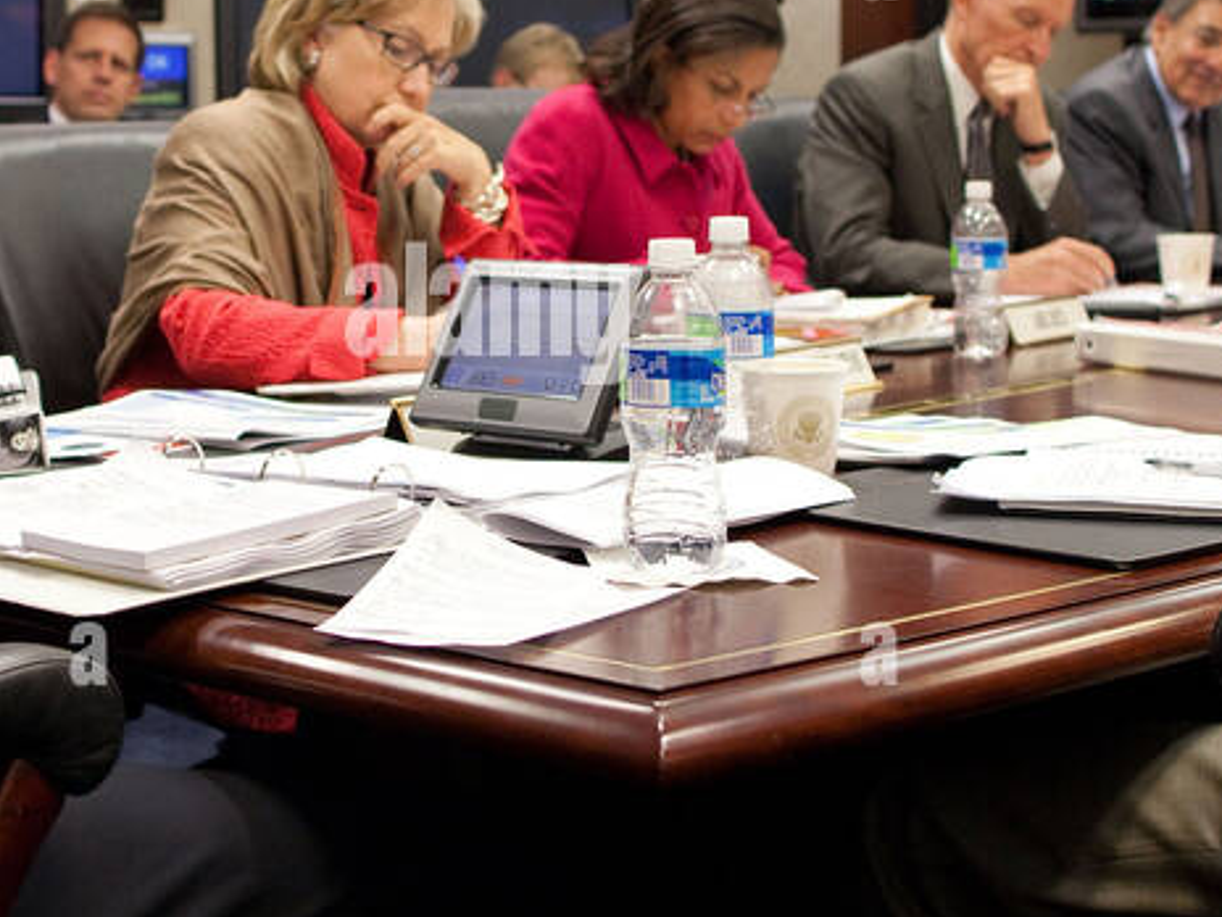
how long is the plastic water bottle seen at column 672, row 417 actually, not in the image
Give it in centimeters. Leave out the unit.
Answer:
21
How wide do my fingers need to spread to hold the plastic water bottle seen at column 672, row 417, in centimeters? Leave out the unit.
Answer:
6
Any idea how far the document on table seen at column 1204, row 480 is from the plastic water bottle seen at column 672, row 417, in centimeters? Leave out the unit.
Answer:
34
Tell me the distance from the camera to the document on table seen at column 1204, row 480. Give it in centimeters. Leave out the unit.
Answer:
182
